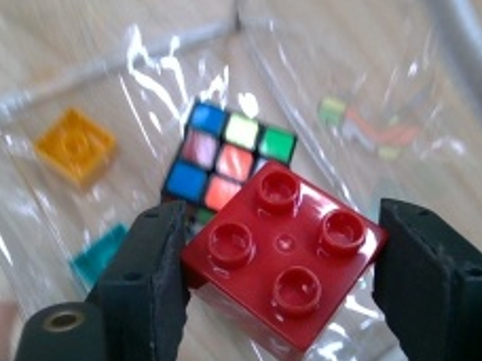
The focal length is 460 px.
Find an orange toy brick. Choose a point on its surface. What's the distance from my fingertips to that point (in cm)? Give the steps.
Where the fingertips would meet: pixel (280, 237), depth: about 11.2 cm
Orange toy brick: pixel (75, 146), depth: about 24.7 cm
Forward = object depth - fingertip depth = 24.7 - 11.2 = 13.5 cm
Right of the fingertips: about -10.0 cm
Down from the fingertips: about -3.9 cm
Total distance = sqrt(forward^2 + right^2 + down^2) = sqrt(13.5^2 + (-10.0)^2 + (-3.9)^2) = 17.2 cm
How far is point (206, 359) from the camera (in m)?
0.243
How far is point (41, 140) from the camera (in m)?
0.239
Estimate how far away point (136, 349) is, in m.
0.071
